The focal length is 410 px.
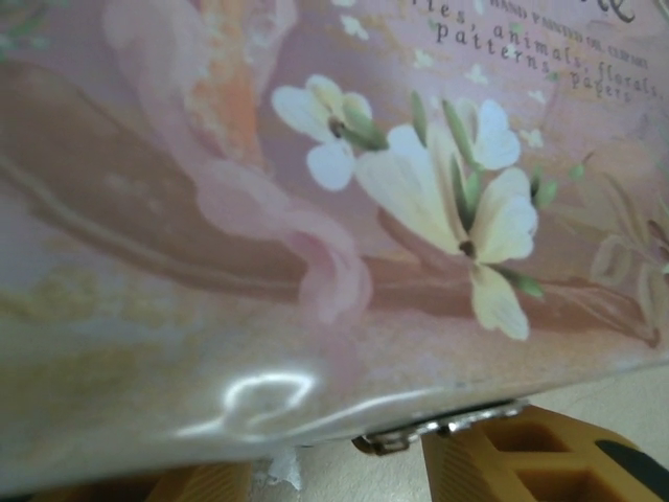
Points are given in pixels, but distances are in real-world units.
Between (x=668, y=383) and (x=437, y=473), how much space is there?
0.649 feet

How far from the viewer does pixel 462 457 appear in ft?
0.209

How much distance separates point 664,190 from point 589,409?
5.45 inches

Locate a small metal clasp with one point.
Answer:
(439, 430)

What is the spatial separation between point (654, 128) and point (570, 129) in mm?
29

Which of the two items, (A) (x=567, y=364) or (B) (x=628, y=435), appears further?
(B) (x=628, y=435)

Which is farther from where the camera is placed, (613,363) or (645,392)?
(645,392)

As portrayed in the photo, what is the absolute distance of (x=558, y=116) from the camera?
0.061 metres

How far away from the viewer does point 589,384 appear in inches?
6.98

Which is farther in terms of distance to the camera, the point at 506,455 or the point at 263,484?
the point at 263,484

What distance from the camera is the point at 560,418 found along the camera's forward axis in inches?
2.78

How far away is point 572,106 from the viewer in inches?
2.50

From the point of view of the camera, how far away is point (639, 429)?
0.185 m

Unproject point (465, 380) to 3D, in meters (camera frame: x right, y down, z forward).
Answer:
(0.014, 0.014, 0.042)

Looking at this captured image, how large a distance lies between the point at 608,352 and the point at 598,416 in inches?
6.19

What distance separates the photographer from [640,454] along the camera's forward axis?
0.197 ft

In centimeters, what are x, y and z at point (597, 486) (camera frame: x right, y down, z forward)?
(3.6, 3.2, 5.5)

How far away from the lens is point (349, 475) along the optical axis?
0.119m
